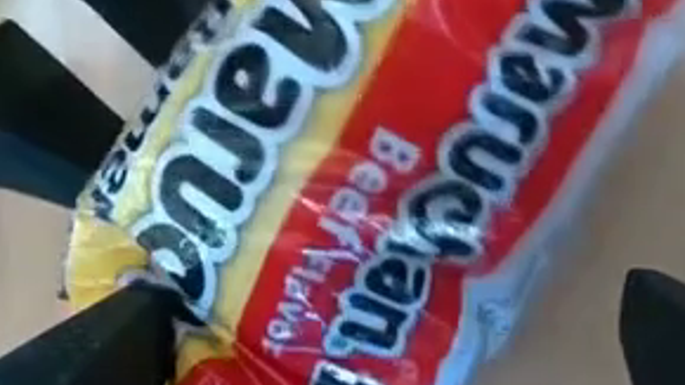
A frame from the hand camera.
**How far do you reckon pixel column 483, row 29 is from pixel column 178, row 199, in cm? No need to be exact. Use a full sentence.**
As the crow flies, pixel column 483, row 29 to pixel column 178, row 199 is 4 centimetres.

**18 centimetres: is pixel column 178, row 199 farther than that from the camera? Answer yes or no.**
no

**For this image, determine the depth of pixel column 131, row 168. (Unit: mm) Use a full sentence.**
The camera sees pixel column 131, row 168 at a depth of 99 millimetres.

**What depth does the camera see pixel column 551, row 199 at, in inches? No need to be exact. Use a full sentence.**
Pixel column 551, row 199 is at a depth of 4 inches.

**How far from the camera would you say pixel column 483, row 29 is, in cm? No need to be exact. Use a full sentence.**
The camera sees pixel column 483, row 29 at a depth of 8 centimetres.

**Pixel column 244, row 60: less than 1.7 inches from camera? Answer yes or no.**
no

